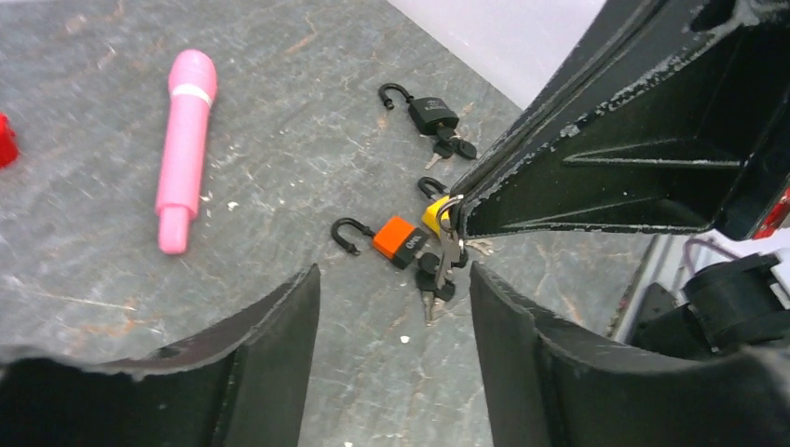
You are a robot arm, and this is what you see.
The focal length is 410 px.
1. For someone facing the camera, would it be right to tell them the key at pixel (x=442, y=151) is on their left compared to the pink marker at pixel (x=193, y=74)?
Yes
2. A horizontal scan of the image sees the key at pixel (x=442, y=151) before the pink marker at pixel (x=193, y=74). At which edge, right or left, does the scan finish?
Left
3. Taking image rows numbered from the bottom, is the row of the key at pixel (x=442, y=151) minus the row of the pink marker at pixel (x=193, y=74) positive or negative?
Negative
